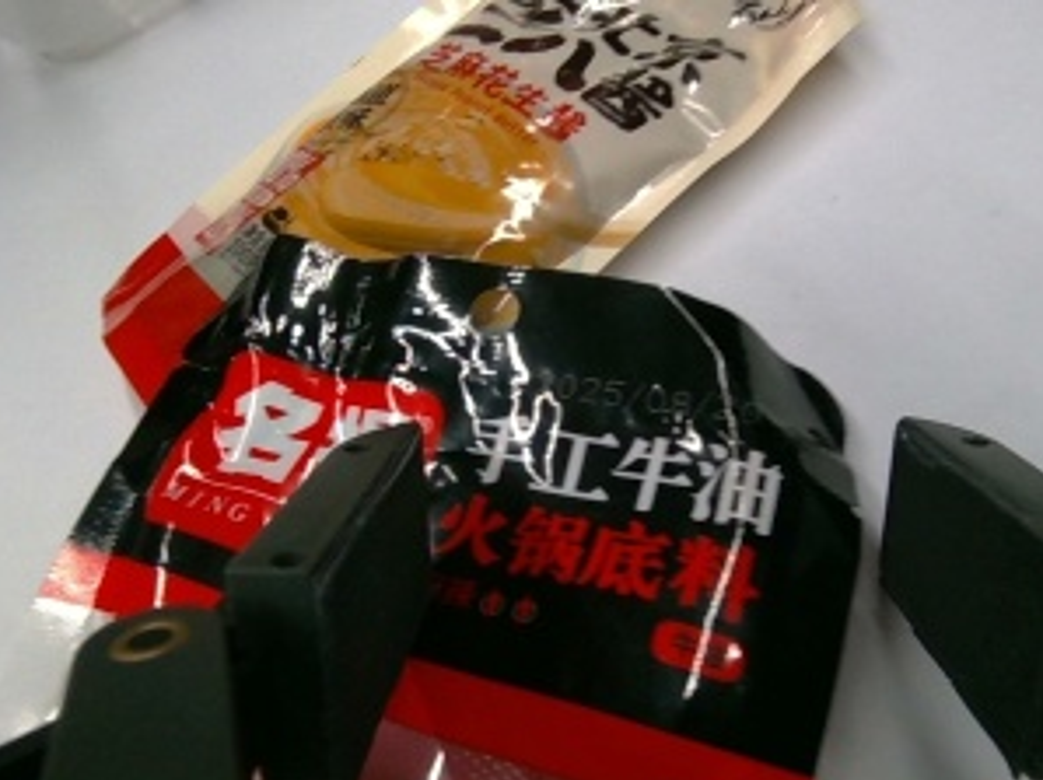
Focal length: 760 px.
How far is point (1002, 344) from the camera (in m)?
0.121
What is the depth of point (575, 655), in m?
0.091
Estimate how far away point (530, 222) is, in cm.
13.4
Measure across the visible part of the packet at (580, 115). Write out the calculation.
Real size ≈ 14.7 cm
Endpoints: (160, 238), (839, 40)
Size in pixels = √((839 - 160)² + (238 - 40)²) = 707 px
